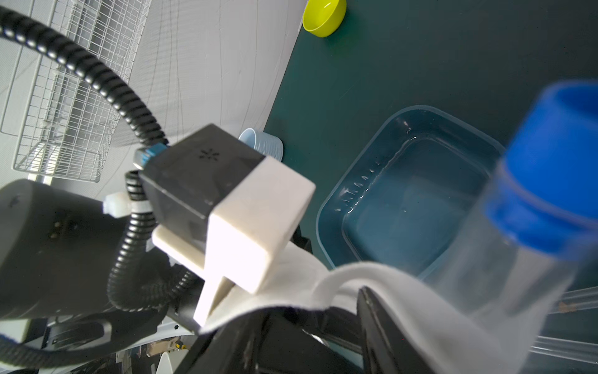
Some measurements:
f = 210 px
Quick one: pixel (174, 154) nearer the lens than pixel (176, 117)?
Yes
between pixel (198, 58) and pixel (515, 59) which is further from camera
Pixel (198, 58)
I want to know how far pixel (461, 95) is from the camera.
About 30.6 cm
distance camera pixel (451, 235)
About 27.8 cm
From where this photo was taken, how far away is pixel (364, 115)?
About 40.8 cm
